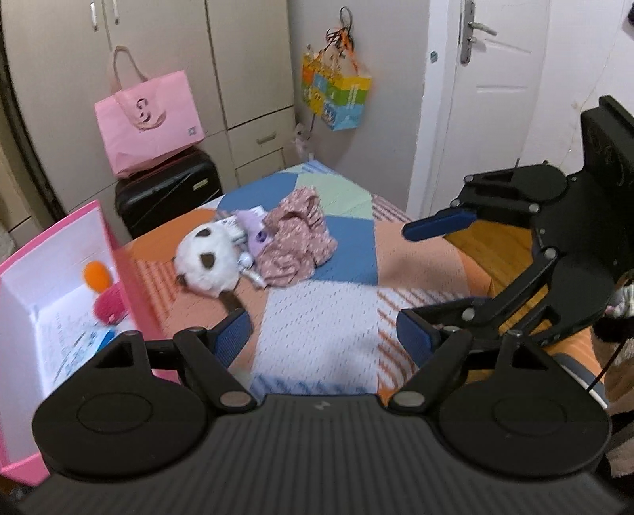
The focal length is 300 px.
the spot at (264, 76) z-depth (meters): 1.034
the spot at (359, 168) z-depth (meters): 1.099
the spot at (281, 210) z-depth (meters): 0.302
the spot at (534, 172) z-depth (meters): 0.170
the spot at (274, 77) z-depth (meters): 1.066
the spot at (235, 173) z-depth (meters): 1.206
